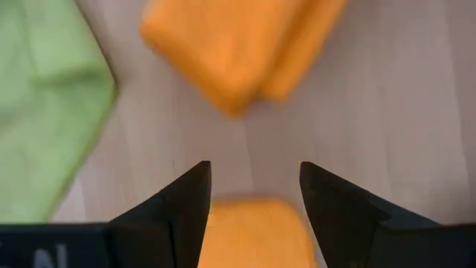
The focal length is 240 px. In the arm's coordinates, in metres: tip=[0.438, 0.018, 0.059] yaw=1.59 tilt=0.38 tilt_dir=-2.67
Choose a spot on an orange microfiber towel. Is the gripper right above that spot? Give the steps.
Orange microfiber towel: pixel (242, 45)
Where the gripper would land: (268, 159)
Error right in the picture ≈ -0.013 m
Error up in the picture ≈ 0.069 m
Picture right, in the arm's axes = (cos(yaw), sin(yaw)) = (cos(1.59), sin(1.59)) = (-0.019, 1.000)
Picture up, in the arm's axes = (-sin(yaw), cos(yaw)) = (-1.000, -0.019)
Move = error right × picture right + error up × picture up = -0.013 × (-0.019, 1.000) + 0.069 × (-1.000, -0.019) = (-0.069, -0.014) m
Target = tip + move = (0.438, 0.018) + (-0.069, -0.014) = (0.369, 0.004) m
Length of the move = √((-0.069)² + (-0.014)²) = 0.070 m
Lined up (within 0.02 m)? 0.070 ≥ 0.02, so no
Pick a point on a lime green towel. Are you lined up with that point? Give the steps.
Lime green towel: pixel (56, 82)
Where the gripper would land: (268, 159)
Error right in the picture ≈ -0.161 m
Error up in the picture ≈ 0.058 m
Picture right, in the arm's axes = (cos(yaw), sin(yaw)) = (cos(1.59), sin(1.59)) = (-0.019, 1.000)
Picture up, in the arm's axes = (-sin(yaw), cos(yaw)) = (-1.000, -0.019)
Move = error right × picture right + error up × picture up = -0.161 × (-0.019, 1.000) + 0.058 × (-1.000, -0.019) = (-0.055, -0.162) m
Target = tip + move = (0.438, 0.018) + (-0.055, -0.162) = (0.383, -0.144) m
Length of the move = √((-0.055)² + (-0.162)²) = 0.171 m
Lined up (within 0.02 m)? 0.171 ≥ 0.02, so no
